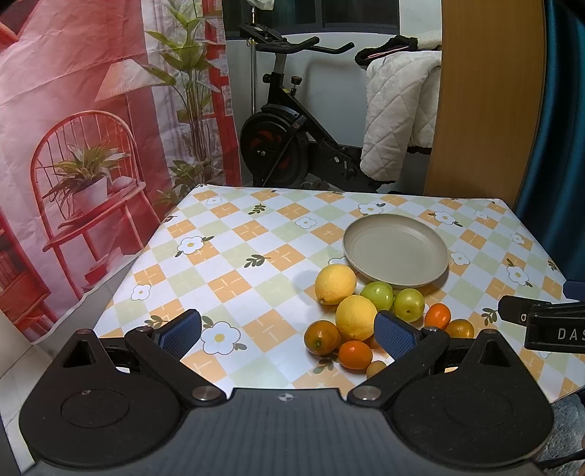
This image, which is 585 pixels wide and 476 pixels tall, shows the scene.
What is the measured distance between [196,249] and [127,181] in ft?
1.919

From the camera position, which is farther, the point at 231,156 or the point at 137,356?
the point at 231,156

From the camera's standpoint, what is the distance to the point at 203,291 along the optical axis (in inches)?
16.89

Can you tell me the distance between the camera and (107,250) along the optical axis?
86.2 centimetres

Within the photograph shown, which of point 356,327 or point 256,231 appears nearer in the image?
point 356,327

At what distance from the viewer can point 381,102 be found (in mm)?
828

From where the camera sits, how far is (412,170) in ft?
4.233

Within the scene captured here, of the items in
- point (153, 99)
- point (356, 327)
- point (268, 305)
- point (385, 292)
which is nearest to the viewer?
point (356, 327)

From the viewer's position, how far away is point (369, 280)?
428 millimetres

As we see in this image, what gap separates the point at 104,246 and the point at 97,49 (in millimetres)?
701

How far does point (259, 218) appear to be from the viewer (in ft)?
1.929

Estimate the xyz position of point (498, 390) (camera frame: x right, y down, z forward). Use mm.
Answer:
(56, 38, 48)

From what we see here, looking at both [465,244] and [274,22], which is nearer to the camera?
[465,244]

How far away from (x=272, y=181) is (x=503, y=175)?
1.228 metres

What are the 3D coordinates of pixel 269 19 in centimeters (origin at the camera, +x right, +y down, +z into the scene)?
(-11.4, -149.4, 132.0)

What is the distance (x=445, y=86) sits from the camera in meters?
0.568

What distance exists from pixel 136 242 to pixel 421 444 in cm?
112.5

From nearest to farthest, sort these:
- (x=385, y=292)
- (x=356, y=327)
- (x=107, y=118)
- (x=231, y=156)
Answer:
(x=356, y=327)
(x=385, y=292)
(x=107, y=118)
(x=231, y=156)

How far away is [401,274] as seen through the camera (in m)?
0.427

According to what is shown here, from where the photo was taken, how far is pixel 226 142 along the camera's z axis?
3.854 ft

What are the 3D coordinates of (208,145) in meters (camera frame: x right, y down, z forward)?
(-0.342, -0.448, 1.105)

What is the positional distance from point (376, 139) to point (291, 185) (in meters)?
0.686

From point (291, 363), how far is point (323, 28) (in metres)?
1.696
